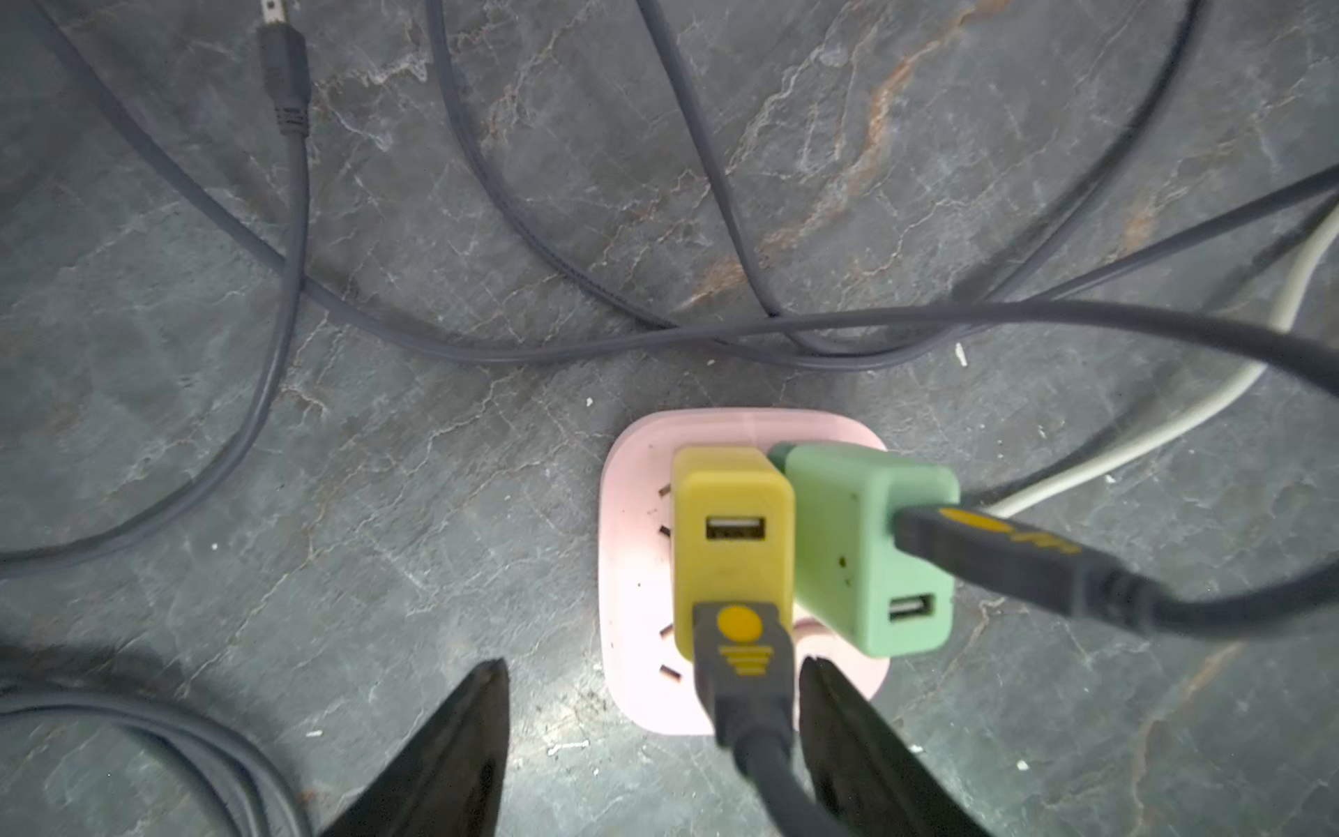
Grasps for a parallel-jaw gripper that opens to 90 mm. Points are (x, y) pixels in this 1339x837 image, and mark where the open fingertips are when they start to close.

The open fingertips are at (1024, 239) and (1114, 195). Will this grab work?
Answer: No

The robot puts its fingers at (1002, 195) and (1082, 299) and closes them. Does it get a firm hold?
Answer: Yes

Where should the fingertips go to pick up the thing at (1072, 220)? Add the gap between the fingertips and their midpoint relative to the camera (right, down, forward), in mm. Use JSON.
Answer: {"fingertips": [[1056, 180], [1100, 240]], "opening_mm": 29, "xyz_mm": [162, -74, 179]}

